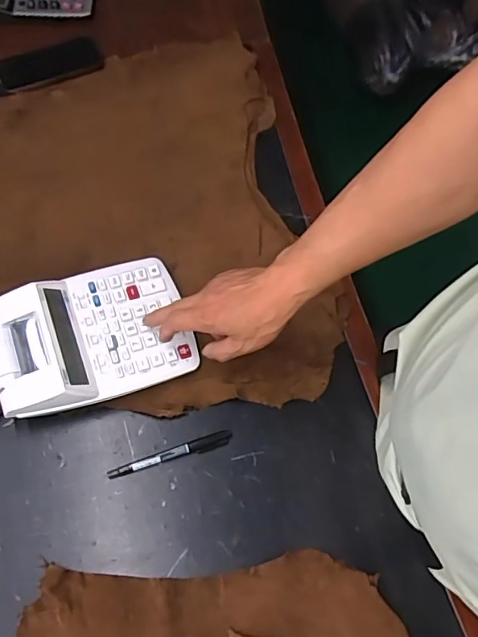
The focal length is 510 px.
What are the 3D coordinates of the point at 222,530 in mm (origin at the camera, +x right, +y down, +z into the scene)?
(-18, 223, 507)

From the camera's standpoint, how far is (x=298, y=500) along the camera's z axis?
20.73 inches

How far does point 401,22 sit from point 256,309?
179.7 centimetres

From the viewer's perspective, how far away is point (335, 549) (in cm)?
50.0

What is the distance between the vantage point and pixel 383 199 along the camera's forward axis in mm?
418

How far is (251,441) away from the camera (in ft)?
1.821

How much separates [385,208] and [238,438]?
28.1cm

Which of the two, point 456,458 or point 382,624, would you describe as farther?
point 382,624

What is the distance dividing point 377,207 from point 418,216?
32 millimetres

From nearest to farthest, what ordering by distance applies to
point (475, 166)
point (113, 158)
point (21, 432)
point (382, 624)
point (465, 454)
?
point (465, 454) → point (475, 166) → point (382, 624) → point (21, 432) → point (113, 158)

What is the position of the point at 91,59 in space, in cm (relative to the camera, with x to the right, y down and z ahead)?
(-23.8, -40.4, 83.4)

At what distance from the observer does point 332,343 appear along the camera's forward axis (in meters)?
0.617

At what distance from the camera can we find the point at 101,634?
447mm

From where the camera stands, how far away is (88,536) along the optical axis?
0.494 m

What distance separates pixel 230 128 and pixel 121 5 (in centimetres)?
34.6

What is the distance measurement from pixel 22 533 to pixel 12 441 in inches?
4.02

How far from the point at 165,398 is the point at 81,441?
0.106 meters

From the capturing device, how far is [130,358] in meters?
0.561

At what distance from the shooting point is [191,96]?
0.809 meters

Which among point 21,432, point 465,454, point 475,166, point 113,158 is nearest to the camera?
point 465,454

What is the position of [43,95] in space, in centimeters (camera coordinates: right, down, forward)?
(-30.2, -33.7, 79.3)

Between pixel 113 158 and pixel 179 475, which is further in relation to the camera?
pixel 113 158

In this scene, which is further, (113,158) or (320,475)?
(113,158)
